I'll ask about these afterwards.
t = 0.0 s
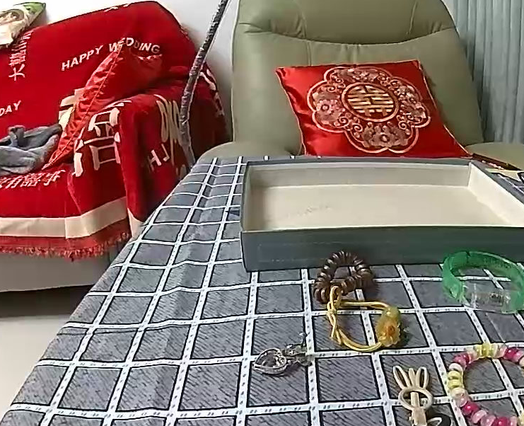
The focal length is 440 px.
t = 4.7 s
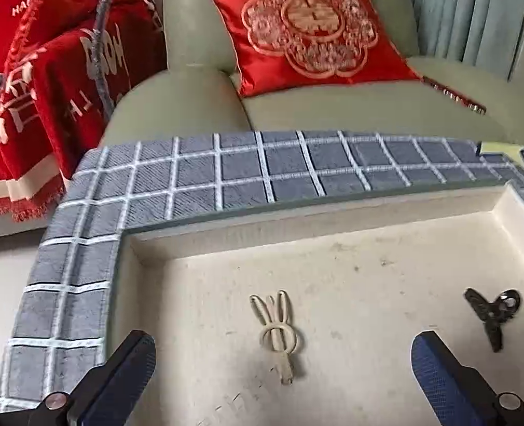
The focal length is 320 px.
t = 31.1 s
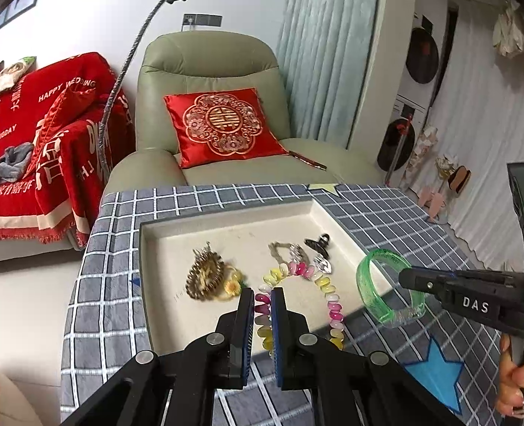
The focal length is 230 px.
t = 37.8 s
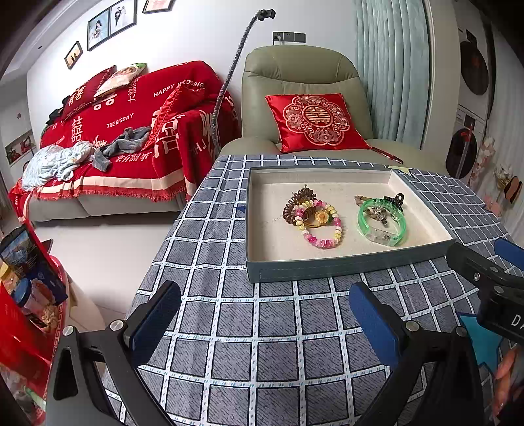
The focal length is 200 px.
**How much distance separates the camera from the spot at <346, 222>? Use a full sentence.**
From the lens, the spot at <346, 222> is about 26.7 centimetres away.

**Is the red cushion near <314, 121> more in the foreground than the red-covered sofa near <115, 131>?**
Yes.

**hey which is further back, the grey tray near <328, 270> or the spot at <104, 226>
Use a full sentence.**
Comparing the grey tray near <328, 270> with the spot at <104, 226>, the object at greater depth is the spot at <104, 226>.

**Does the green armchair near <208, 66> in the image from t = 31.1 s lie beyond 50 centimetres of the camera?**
Yes.

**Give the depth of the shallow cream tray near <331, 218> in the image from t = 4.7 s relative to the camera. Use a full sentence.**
Measured from the camera, the shallow cream tray near <331, 218> in the image from t = 4.7 s is 20.0 centimetres away.

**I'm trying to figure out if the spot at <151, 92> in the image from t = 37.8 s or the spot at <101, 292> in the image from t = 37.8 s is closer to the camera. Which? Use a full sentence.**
Between the spot at <151, 92> in the image from t = 37.8 s and the spot at <101, 292> in the image from t = 37.8 s, the one that comes first in depth is the spot at <101, 292> in the image from t = 37.8 s.

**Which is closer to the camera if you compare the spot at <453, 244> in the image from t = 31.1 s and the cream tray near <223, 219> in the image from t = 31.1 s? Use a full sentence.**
Of the two, the spot at <453, 244> in the image from t = 31.1 s and the cream tray near <223, 219> in the image from t = 31.1 s, the one nearest the camera is the cream tray near <223, 219> in the image from t = 31.1 s.

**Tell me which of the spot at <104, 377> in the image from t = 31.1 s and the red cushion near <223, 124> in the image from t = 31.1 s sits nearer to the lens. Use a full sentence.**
Of the spot at <104, 377> in the image from t = 31.1 s and the red cushion near <223, 124> in the image from t = 31.1 s, the lower depth value goes to the spot at <104, 377> in the image from t = 31.1 s.

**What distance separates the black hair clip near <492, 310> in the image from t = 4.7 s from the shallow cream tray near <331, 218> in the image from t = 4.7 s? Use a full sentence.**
Measured in 3D, the distance from the black hair clip near <492, 310> in the image from t = 4.7 s to the shallow cream tray near <331, 218> in the image from t = 4.7 s is 11.8 centimetres.

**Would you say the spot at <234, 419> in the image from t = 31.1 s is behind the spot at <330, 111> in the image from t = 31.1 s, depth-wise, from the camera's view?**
No.

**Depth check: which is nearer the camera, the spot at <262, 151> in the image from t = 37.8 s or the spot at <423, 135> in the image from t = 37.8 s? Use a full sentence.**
Of the spot at <423, 135> in the image from t = 37.8 s and the spot at <262, 151> in the image from t = 37.8 s, the one nearer the lens is the spot at <262, 151> in the image from t = 37.8 s.

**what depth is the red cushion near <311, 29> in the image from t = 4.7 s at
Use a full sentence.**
The depth of the red cushion near <311, 29> in the image from t = 4.7 s is 61.3 centimetres.

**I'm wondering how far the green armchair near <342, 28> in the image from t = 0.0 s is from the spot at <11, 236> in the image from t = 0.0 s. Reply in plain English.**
Straight-line distance, the spot at <11, 236> in the image from t = 0.0 s to the green armchair near <342, 28> in the image from t = 0.0 s: 113.0 centimetres.

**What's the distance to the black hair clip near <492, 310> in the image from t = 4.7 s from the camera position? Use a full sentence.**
Relative to the camera, the black hair clip near <492, 310> in the image from t = 4.7 s sits at a depth of 14.6 centimetres.

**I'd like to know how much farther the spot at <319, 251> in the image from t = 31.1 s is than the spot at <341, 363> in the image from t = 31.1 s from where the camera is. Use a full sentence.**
The distance from the camera to the spot at <319, 251> in the image from t = 31.1 s exceeds that to the spot at <341, 363> in the image from t = 31.1 s by 26.7 centimetres.

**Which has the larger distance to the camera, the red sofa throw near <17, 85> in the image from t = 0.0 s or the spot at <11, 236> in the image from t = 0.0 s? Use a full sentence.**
Between the red sofa throw near <17, 85> in the image from t = 0.0 s and the spot at <11, 236> in the image from t = 0.0 s, the object deeper in the scene is the red sofa throw near <17, 85> in the image from t = 0.0 s.

